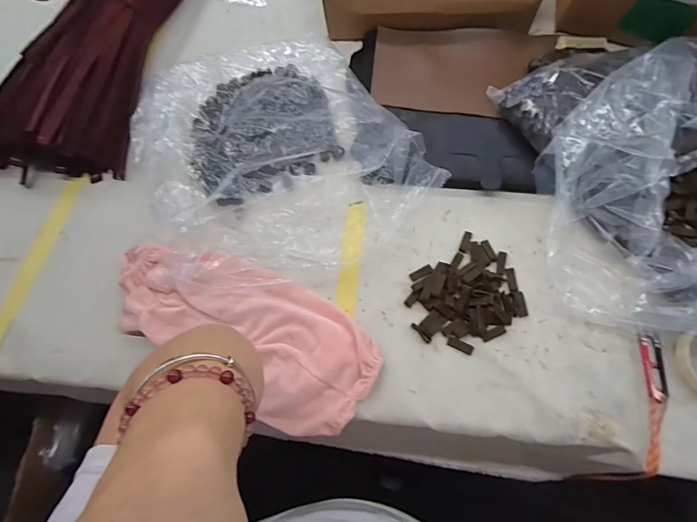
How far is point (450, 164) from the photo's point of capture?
19.75 inches

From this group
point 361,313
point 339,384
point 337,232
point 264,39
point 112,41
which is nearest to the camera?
point 339,384

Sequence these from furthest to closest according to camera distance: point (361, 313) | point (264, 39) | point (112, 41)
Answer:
point (264, 39), point (112, 41), point (361, 313)

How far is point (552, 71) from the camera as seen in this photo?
0.491 meters

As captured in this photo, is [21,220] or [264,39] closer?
[21,220]

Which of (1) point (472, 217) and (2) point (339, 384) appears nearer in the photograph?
(2) point (339, 384)

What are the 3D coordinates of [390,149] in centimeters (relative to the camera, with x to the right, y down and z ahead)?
(5.5, -14.4, 50.7)

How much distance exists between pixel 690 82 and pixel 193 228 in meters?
0.615

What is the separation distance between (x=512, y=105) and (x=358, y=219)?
254 mm

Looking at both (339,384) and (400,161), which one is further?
(400,161)

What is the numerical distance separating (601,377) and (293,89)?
51.5cm

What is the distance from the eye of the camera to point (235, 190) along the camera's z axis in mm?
421

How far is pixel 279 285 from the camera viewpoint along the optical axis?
17.94 inches

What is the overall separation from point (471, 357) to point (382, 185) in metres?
0.238

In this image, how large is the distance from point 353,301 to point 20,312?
0.379 metres

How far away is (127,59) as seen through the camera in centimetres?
56.9

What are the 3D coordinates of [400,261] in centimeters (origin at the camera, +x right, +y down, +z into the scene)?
(6.5, 0.1, 47.9)

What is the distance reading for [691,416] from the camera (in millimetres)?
394

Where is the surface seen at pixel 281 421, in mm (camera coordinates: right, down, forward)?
(-68, 166, 411)

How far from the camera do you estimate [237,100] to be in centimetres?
55.7

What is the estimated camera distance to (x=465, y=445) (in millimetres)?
510

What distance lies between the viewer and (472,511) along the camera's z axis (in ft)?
1.835

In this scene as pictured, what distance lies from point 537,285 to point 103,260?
545mm
